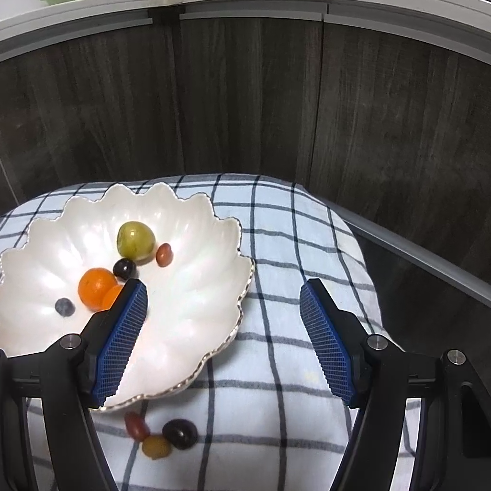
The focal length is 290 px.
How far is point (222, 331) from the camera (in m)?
0.226
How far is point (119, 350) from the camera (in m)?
0.083
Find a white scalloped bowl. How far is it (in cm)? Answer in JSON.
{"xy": [196, 295], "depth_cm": 30.7}
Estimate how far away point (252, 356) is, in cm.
25.1
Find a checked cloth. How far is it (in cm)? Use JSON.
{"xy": [273, 429], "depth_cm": 18.9}
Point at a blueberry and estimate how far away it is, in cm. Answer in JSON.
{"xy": [63, 306], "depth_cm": 27.6}
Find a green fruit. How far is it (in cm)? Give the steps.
Pixel: (135, 241)
Edge pixels: (117, 234), (154, 248)
Size in pixels = sqrt((154 - 117)^2 + (248 - 234)^2) = 40 px
Physical size ≈ 4.7 cm
Depth = focal length * physical size / size in pixels = 290 * 4.7 / 40 = 34.1 cm
